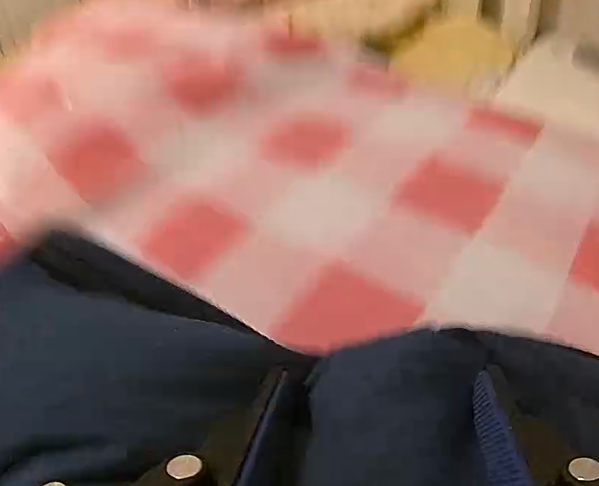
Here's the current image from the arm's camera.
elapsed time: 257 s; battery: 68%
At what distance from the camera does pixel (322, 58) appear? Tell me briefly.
40.1 centimeters, roughly.
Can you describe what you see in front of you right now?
A red and white checkered cloth fills much of the view, with dark navy fabric across the bottom. Dark parts with round silvery fasteners show at the lower edge, and something yellowish sits blurred in the background. The picture is somewhat blurry.
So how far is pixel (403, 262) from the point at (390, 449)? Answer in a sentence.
I'd say 14.9 centimeters.
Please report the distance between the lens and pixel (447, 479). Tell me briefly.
Maybe 9.3 centimeters.
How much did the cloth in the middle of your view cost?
I can't tell its price from the photo.
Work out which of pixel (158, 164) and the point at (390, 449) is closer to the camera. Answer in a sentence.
The nearer one is the point at (390, 449).
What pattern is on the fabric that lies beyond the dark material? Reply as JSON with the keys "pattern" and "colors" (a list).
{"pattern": "checkered", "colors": ["red", "pink", "white"]}
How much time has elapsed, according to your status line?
257 seconds
